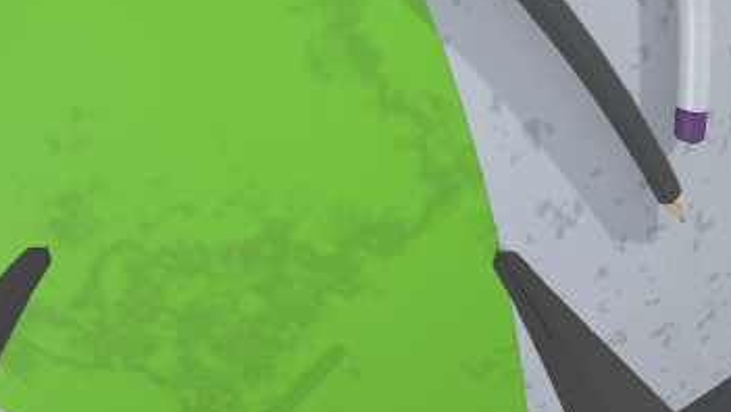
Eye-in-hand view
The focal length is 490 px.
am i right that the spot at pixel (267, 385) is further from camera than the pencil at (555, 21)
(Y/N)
Y
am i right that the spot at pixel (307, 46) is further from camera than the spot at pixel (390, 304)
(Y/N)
N
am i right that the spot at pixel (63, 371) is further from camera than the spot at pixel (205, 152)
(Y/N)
Y
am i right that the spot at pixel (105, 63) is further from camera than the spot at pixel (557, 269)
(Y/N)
N
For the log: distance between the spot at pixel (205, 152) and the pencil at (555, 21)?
9.6 centimeters
